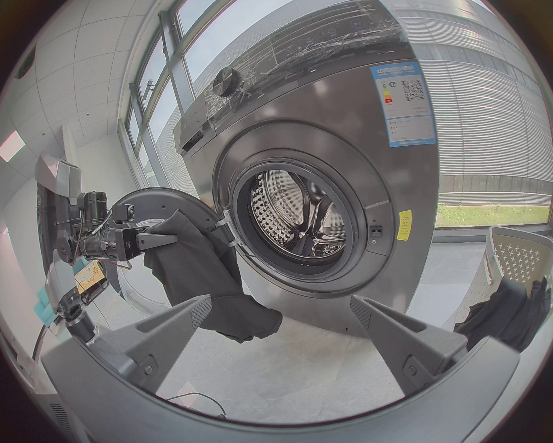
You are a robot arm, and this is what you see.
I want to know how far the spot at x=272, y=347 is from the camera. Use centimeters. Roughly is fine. 48
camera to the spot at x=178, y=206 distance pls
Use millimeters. 355
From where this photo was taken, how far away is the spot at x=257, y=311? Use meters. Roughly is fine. 0.27
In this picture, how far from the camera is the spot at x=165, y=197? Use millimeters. 337
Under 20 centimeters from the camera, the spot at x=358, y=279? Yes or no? no
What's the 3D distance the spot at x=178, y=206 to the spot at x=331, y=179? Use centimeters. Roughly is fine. 37
